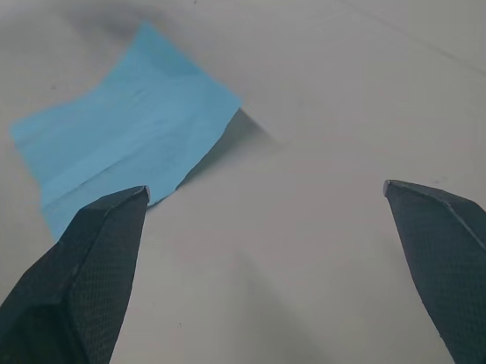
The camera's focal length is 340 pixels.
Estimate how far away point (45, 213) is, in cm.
20.9
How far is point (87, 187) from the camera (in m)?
0.216
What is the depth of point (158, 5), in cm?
32.3
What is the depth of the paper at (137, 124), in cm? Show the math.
Physical span ≈ 13.8 cm
Endpoints: (42, 197), (204, 73)
Span in the image = √((204 − 42)² + (197 − 73)²) = 204 px
Depth = focal length × physical span ÷ span in the image = 340 × 13.8 ÷ 204 = 23.0 cm
